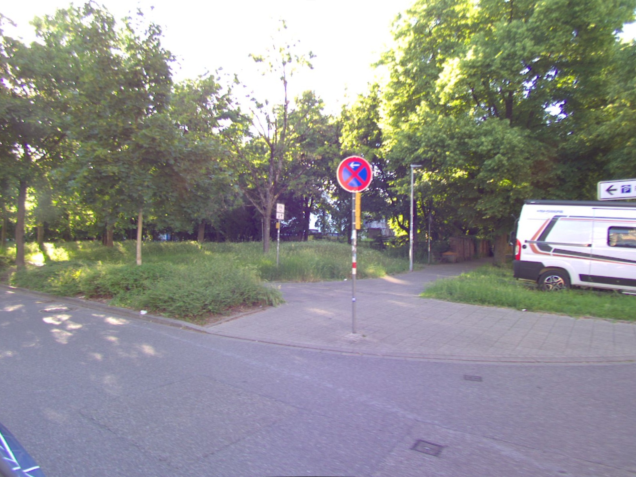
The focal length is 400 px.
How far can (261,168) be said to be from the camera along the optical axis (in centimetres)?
3129

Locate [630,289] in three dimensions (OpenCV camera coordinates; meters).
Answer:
(7.87, 1.25, 10.08)

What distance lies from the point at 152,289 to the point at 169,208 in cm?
325

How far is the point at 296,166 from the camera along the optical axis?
32115 millimetres

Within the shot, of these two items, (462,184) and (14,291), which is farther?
(462,184)

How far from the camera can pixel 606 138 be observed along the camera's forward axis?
47.8 ft

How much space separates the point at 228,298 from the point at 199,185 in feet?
15.3

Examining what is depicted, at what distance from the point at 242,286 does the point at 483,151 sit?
37.2 ft

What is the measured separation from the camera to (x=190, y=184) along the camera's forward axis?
1184 cm

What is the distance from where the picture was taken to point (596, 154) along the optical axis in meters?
17.3

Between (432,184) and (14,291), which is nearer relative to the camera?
(14,291)

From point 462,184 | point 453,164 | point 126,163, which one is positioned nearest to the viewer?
point 126,163

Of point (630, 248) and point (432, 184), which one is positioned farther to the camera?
point (432, 184)

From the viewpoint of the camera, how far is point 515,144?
14646 millimetres

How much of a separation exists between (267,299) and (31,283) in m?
9.24

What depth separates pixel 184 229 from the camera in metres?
11.4

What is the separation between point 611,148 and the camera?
55.1 ft

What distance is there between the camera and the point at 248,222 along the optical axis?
37.2 meters

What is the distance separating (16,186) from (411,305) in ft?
48.6

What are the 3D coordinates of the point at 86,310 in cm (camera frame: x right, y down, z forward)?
(-548, 165, 933)

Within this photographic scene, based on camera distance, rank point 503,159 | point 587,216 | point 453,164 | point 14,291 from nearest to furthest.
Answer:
point 587,216
point 14,291
point 503,159
point 453,164

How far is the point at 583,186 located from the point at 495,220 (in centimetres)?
407

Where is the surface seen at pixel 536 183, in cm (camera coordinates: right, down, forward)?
(948, -234, 1734)
